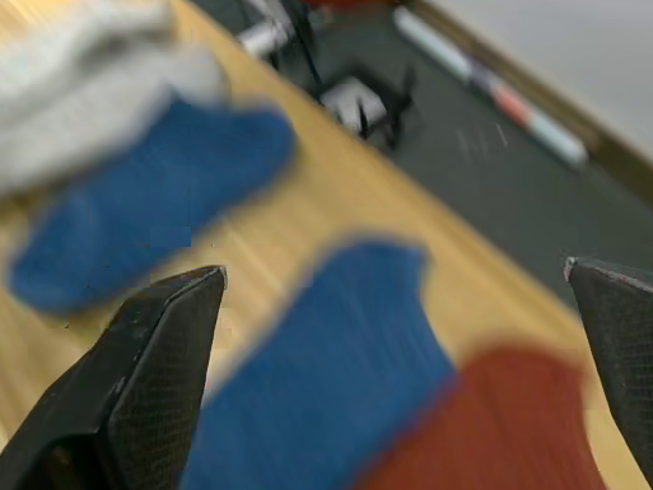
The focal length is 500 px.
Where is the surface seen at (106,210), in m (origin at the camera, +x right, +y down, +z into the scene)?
(-0.120, -0.019, 0.278)

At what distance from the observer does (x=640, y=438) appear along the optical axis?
0.255 feet

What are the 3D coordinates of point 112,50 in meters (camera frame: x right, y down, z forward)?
(-0.151, -0.137, 0.353)

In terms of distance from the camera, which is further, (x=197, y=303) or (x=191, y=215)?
(x=191, y=215)

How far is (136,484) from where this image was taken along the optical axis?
6.7 centimetres

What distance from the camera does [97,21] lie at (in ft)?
1.226

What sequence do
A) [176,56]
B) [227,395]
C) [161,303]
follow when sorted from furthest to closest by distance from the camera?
1. [176,56]
2. [227,395]
3. [161,303]

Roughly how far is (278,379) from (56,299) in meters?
0.120

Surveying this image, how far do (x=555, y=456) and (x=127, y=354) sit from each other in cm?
21.6

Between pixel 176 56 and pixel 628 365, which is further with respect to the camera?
pixel 176 56

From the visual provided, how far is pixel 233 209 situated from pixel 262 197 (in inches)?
0.75

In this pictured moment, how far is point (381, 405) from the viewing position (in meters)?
0.232

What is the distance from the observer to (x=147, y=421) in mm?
70

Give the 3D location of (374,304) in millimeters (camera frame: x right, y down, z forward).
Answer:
(25, 31, 256)

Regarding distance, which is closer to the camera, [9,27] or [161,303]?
[161,303]

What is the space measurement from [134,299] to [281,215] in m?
0.212

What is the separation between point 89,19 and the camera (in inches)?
14.93

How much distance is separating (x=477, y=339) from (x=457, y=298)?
0.077 feet

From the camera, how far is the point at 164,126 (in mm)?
304

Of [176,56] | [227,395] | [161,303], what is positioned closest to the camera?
[161,303]

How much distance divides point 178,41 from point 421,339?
0.272 metres

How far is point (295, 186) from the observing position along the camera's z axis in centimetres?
30.1

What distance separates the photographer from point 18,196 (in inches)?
12.21
